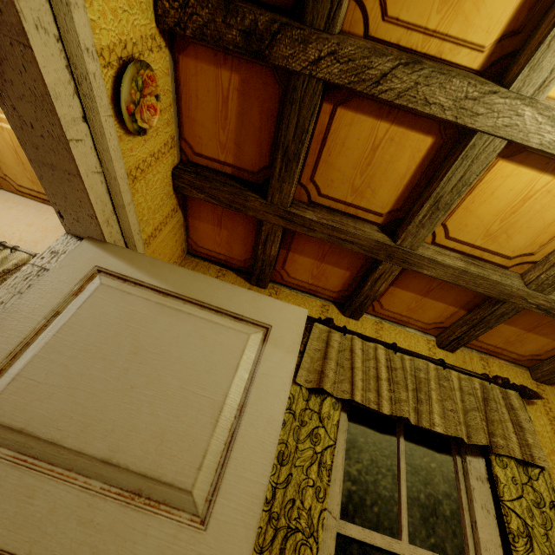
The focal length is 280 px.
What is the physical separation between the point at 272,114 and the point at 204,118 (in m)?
0.41

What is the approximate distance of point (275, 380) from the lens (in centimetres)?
108

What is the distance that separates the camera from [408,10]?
3.55 feet

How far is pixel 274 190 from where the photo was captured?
168cm

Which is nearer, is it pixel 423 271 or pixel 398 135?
pixel 398 135

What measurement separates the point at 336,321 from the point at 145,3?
2193 millimetres

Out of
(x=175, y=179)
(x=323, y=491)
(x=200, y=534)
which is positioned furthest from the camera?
(x=175, y=179)

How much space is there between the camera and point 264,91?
1.41m

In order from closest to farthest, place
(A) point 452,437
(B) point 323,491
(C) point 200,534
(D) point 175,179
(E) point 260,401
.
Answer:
(C) point 200,534 → (E) point 260,401 → (B) point 323,491 → (D) point 175,179 → (A) point 452,437

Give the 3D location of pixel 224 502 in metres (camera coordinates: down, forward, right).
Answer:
(0.67, 0.82, -0.16)

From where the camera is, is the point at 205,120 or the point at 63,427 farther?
the point at 205,120

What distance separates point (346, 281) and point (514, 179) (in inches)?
46.6

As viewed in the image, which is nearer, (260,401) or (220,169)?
(260,401)

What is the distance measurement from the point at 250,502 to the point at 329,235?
1424 millimetres

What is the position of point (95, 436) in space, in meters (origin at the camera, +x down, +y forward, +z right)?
(0.49, 0.86, -0.56)

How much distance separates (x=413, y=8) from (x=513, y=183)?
952 mm

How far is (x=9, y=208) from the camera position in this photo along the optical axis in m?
2.42

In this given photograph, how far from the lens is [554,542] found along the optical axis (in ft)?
5.15

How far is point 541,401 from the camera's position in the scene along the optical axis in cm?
226

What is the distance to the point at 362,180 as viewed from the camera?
1617 millimetres

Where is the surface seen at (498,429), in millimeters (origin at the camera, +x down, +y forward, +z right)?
(1026, 1871, 1488)

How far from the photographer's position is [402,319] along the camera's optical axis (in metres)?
2.41

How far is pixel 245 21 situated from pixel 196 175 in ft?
2.78
